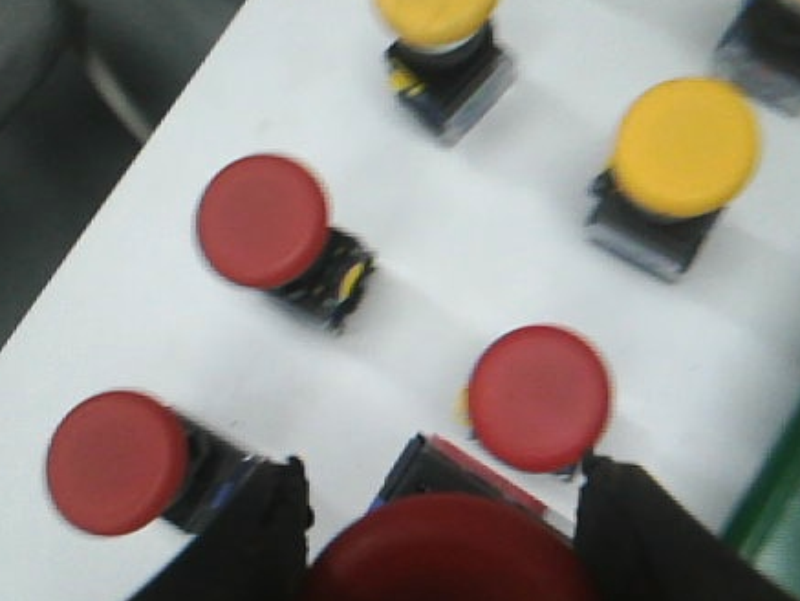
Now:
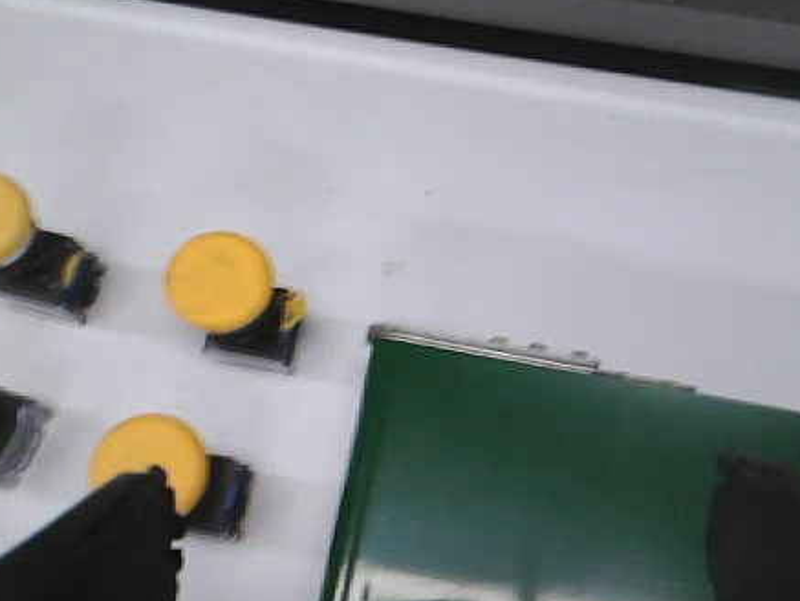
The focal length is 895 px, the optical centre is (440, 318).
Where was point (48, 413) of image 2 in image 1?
[516, 72]
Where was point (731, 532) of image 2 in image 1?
on the gripper
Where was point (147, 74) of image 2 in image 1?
out of view
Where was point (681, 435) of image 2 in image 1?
out of view
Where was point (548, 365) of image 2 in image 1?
out of view
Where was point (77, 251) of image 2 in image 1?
out of view
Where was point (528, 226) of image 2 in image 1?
out of view
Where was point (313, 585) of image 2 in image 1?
[758, 354]
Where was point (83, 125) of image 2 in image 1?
out of view
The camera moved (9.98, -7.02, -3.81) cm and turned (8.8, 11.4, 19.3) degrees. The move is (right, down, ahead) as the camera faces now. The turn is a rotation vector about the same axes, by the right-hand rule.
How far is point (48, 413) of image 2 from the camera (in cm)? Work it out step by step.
Same point in image 1: (516, 72)
Lens distortion: small
Corrected for the turn = (516, 72) rotated by (-8.8, -11.4, -19.3) degrees = (279, 230)
Shift in x = 279 − 48 = 231 px
Pixels from centre = 279 − 440 = -161 px
Depth = (focal length × move right − pixels from centre × move ahead) ÷ shift = (895 × 9.98 − (-161) × (-3.81)) ÷ 231 = (8932.1 − 613.41) ÷ 231 = 8318.69 ÷ 231 = 36.0 cm
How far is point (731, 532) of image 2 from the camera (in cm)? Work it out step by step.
Same point in image 1: it moves with the camera, so can't triangulate
Estimated depth ≈ 11.1 cm
